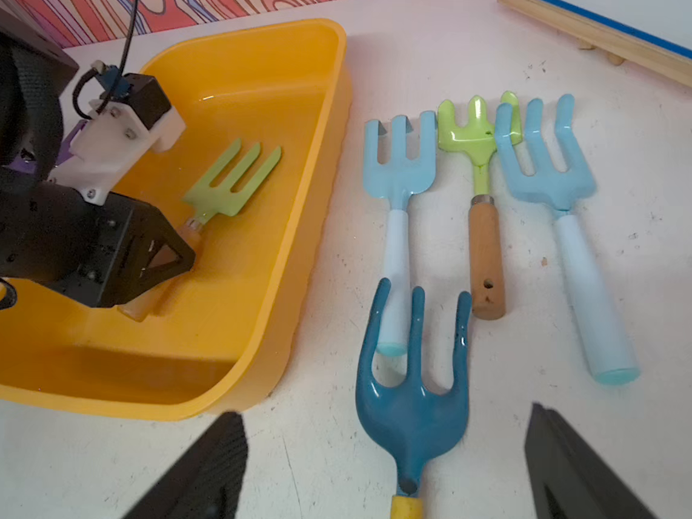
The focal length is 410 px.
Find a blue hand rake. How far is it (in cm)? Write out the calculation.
Location: (551, 187)
Edge pixels: (529, 103), (601, 383)
Size in the image = √((601 - 529)² + (383 - 103)²) = 289 px
Real size ≈ 20.6 cm
Depth = focal length × real size / size in the image = 410 × 20.6 / 289 = 29.2 cm
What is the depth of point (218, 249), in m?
0.37
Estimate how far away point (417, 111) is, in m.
0.41
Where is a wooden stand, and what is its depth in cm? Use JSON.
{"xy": [623, 48], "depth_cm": 34.2}
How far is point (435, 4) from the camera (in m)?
0.51
